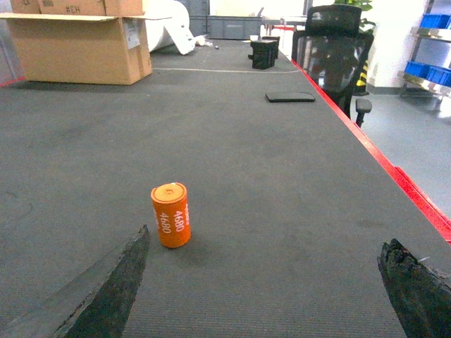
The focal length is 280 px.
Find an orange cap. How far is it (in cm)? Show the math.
Pixel: (170, 215)
Edge pixels: (168, 183), (174, 248)
Span in pixels = √((174 - 168)² + (248 - 183)²) = 65 px
Actual span ≈ 8.8 cm
Depth = focal length · actual span / span in pixels = 280 · 8.8 / 65 = 37.9 cm
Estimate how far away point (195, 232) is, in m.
0.412
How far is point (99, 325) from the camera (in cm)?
7.1
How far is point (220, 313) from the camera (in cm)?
30.7
